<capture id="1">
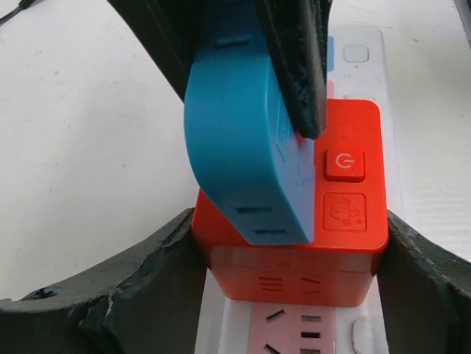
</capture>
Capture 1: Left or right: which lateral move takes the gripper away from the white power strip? Left.
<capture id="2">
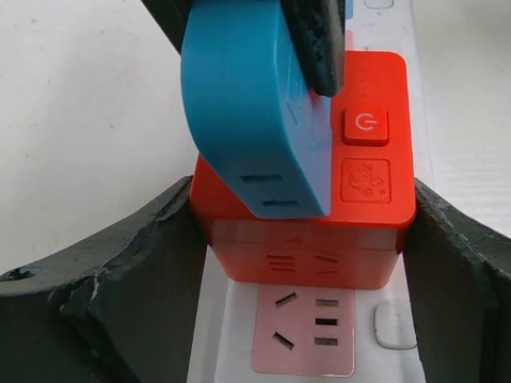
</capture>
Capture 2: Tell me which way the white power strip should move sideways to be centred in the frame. Left.
